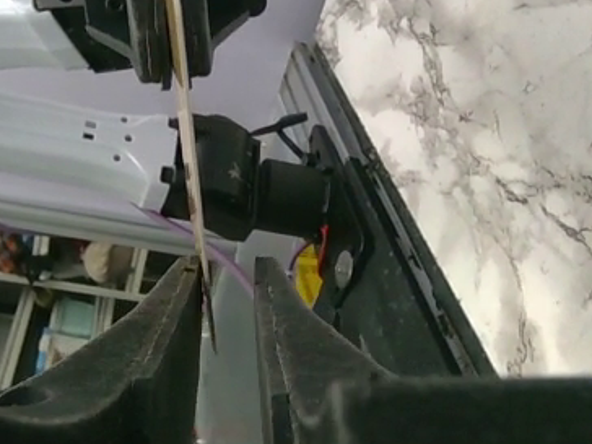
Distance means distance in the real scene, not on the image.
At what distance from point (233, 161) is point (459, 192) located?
0.646 ft

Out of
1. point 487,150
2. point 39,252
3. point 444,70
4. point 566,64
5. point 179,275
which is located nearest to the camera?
point 179,275

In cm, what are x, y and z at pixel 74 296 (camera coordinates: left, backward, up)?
(100.3, -283.6, -33.7)

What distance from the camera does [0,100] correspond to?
1.473 feet

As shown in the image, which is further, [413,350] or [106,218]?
[106,218]

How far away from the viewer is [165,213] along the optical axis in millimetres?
500

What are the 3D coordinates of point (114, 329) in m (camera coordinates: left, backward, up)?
(0.028, -0.099, -0.017)

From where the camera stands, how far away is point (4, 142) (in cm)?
44.3

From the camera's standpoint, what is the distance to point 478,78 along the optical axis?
1.214ft

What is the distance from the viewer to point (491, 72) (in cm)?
35.8

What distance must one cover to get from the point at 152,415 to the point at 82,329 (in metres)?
2.960

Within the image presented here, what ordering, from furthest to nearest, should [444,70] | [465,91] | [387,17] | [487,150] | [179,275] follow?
[387,17] → [444,70] → [465,91] → [487,150] → [179,275]

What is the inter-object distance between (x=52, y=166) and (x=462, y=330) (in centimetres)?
30.9

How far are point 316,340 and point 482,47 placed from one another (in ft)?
1.045

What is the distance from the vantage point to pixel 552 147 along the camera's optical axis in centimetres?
30.1

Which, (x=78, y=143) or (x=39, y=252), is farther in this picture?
(x=39, y=252)

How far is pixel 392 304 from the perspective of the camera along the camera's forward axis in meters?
0.432

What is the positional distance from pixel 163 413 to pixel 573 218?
0.241m

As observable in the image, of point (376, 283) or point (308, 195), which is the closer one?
point (376, 283)

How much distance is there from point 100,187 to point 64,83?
331mm

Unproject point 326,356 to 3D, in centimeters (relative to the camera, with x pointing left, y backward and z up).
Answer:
(-0.4, -8.8, -1.8)

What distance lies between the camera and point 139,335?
0.096 meters

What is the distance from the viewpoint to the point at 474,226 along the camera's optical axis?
0.353m
